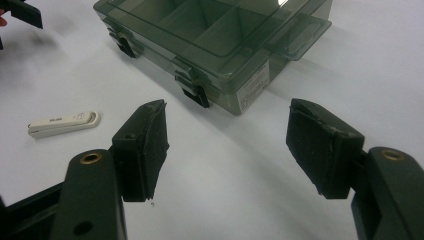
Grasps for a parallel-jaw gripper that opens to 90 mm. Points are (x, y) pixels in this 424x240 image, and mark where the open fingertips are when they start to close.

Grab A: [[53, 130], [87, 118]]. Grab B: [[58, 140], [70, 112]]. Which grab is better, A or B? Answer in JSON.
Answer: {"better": "B", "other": "too_narrow"}

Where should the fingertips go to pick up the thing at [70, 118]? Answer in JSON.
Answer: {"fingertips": [[60, 141], [71, 111]]}

